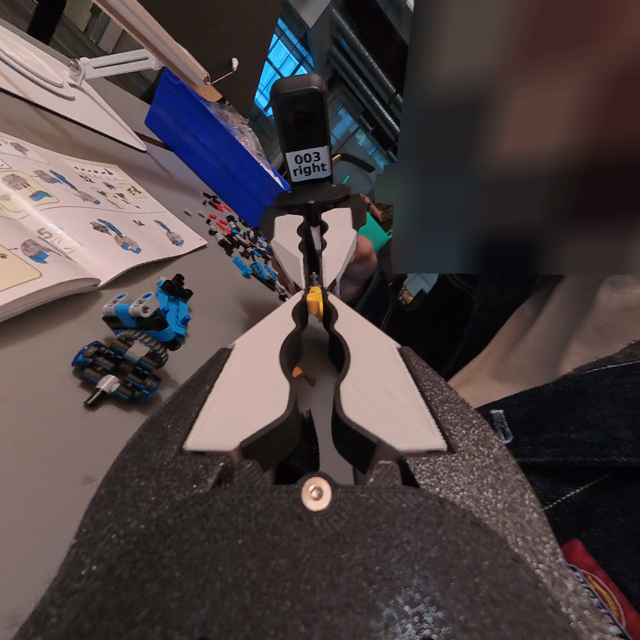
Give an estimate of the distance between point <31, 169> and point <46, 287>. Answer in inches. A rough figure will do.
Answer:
5 in.
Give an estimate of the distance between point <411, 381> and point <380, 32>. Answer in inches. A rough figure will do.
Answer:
230 in.
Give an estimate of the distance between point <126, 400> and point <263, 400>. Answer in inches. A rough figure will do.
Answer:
5 in.
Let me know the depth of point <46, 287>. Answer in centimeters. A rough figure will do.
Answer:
13 cm.
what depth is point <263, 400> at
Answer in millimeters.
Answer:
75 mm.
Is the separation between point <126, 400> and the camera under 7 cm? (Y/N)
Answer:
N.
